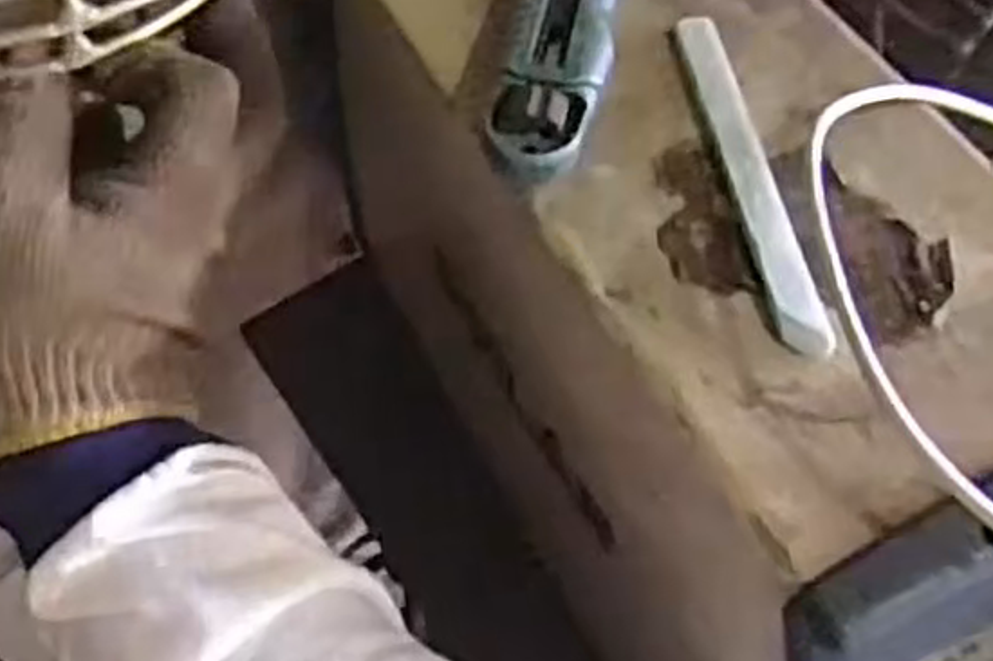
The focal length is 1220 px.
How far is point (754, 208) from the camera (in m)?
0.353
